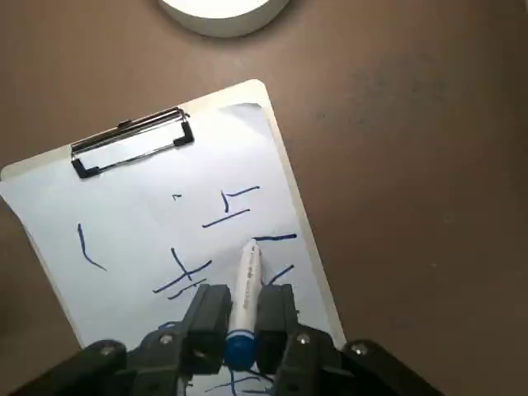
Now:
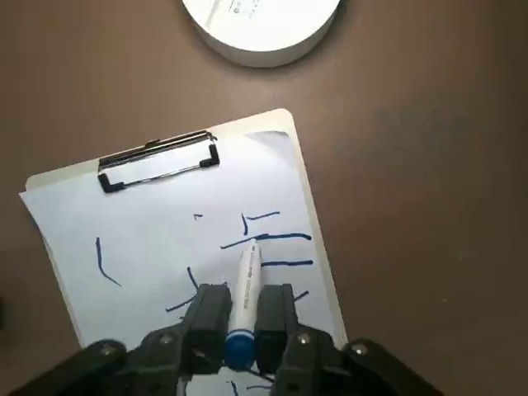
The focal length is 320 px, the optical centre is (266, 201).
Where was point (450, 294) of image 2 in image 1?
[437, 259]
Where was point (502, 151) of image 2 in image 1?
[485, 108]
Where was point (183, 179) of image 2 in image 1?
[158, 159]
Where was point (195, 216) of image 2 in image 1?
[174, 197]
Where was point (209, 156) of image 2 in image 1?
[182, 134]
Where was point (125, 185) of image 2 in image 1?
[100, 169]
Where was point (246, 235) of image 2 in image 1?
[227, 212]
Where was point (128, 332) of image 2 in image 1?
[120, 318]
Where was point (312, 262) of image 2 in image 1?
[296, 236]
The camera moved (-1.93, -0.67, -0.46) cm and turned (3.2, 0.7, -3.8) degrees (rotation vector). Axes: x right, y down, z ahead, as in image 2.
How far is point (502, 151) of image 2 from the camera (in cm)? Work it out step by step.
Same point in image 1: (485, 108)
Lens distortion: small
Without the rotation = (485, 108) rotated by (-3.2, -0.7, 3.8) degrees = (481, 142)
Parallax in x = 481 - 502 = -21 px
Pixels from centre = 481 - 266 = 215 px
Depth = (focal length × move right - pixels from centre × move ahead) / parallax = (320 × (-1.93) - 215 × (-0.46)) / (-21) = (-617.6 - (-98.9)) / (-21) = -518.7 / (-21) = 24.7 cm
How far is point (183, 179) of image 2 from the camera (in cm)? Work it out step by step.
Same point in image 1: (158, 159)
Lens distortion: small
Without the rotation = (158, 159) rotated by (-3.2, -0.7, 3.8) degrees = (157, 170)
Parallax in x = 157 - 183 = -26 px
Pixels from centre = 157 - 266 = -109 px
Depth = (focal length × move right - pixels from centre × move ahead) / parallax = (320 × (-1.93) - (-109) × (-0.46)) / (-26) = (-617.6 - 50.14) / (-26) = -667.74 / (-26) = 25.7 cm
